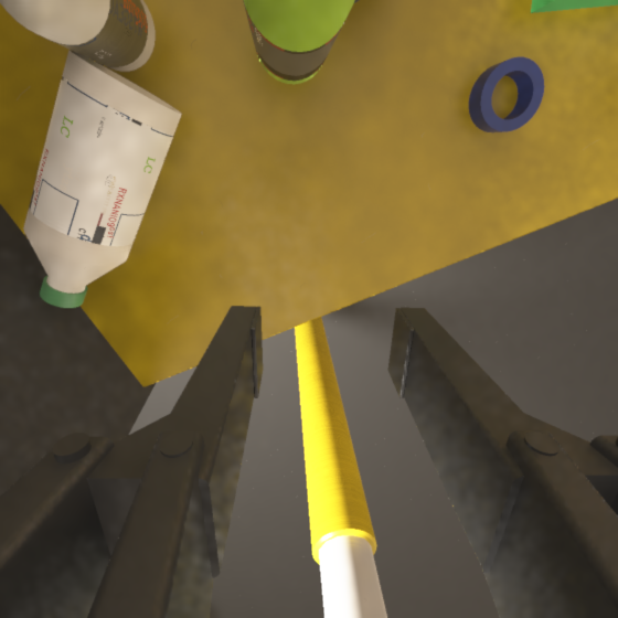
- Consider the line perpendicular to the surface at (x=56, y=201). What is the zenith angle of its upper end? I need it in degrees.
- 12 deg
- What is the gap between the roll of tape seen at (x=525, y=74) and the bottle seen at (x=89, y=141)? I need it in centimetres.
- 22.1 cm
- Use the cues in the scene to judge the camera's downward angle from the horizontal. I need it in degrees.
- 65 deg
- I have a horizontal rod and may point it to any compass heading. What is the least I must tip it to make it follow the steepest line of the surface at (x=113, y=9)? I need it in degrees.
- 90 deg
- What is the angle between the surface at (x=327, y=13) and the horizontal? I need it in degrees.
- 67 deg
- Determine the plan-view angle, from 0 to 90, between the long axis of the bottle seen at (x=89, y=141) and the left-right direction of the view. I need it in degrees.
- 60 deg
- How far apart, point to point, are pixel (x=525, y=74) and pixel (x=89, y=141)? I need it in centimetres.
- 30.7 cm
